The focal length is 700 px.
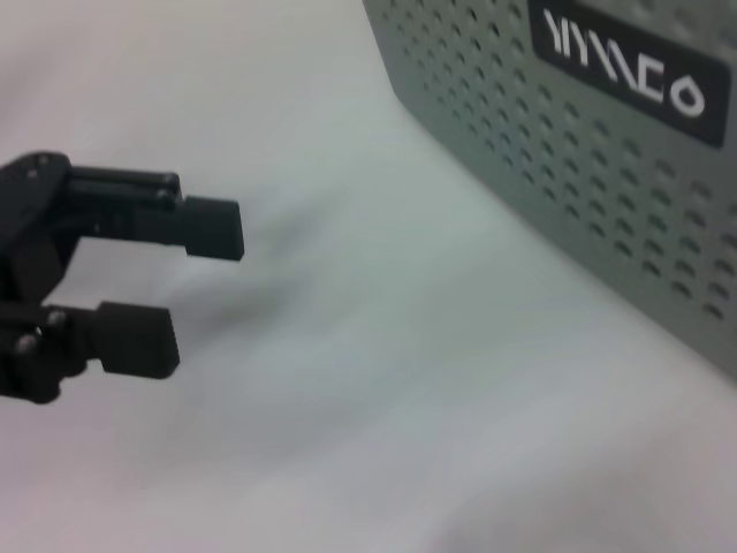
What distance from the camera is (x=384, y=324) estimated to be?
10.11 inches

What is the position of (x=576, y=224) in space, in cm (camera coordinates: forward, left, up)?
(21.9, -6.3, 1.7)

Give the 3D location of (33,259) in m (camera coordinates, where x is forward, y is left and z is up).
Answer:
(0.203, 0.099, 0.005)

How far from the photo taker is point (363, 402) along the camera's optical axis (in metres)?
0.241

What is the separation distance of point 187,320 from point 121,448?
0.179 feet

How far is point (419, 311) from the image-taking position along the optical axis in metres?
0.256

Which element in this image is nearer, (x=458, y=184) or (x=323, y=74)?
(x=458, y=184)

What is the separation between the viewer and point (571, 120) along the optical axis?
0.597ft

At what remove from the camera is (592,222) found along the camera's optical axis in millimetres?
209

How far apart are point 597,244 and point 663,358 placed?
0.043 meters

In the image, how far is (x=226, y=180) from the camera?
32.2 centimetres

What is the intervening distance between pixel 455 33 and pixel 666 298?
99 mm

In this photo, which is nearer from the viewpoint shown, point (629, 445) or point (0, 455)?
point (629, 445)

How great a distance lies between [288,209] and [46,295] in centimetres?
11.6

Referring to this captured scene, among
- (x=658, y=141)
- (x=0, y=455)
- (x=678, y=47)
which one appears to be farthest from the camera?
(x=0, y=455)

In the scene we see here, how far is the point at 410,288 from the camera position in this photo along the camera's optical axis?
0.262 metres

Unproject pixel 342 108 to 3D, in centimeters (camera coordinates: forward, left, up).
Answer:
(32.9, 1.6, 8.0)

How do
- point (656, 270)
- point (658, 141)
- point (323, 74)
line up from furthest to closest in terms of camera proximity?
point (323, 74) > point (656, 270) > point (658, 141)

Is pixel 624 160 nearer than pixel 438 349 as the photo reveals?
Yes

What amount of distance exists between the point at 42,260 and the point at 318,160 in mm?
138

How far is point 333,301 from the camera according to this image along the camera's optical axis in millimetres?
269

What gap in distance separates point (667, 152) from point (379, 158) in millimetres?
161

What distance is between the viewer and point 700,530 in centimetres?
19.4
